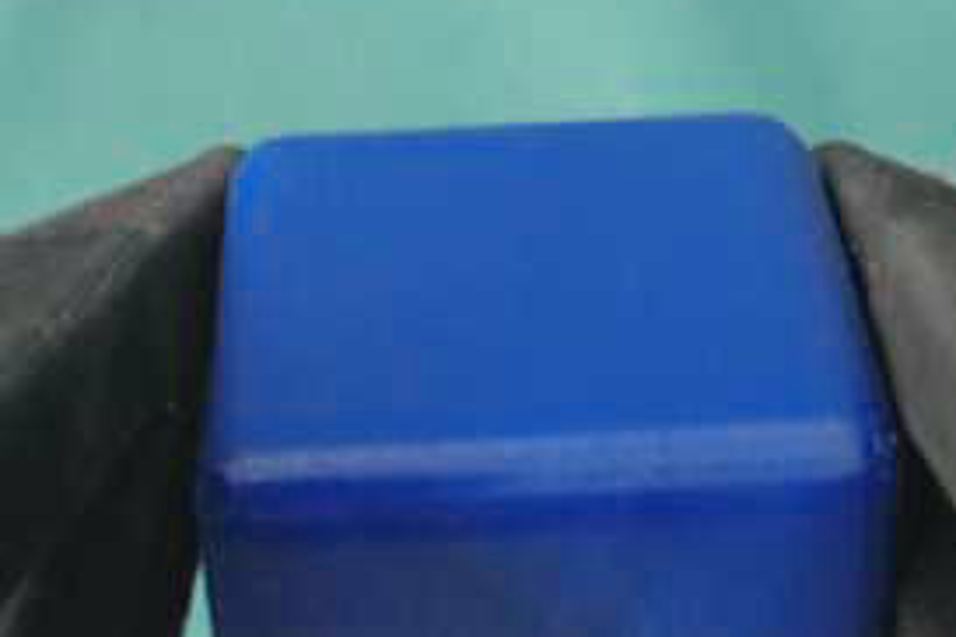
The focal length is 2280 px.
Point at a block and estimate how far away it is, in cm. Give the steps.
Position in the image: (544, 386)
Opposite edges: (204, 502), (894, 502)
Size in pixels = 894 - 204 = 690 px
Real size: about 3.7 cm
Distance = focal length * real size / size in pixels = 2280 * 3.7 / 690 = 12.2 cm
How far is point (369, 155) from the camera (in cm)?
14.0
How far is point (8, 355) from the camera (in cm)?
10.7
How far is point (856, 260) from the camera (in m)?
0.14
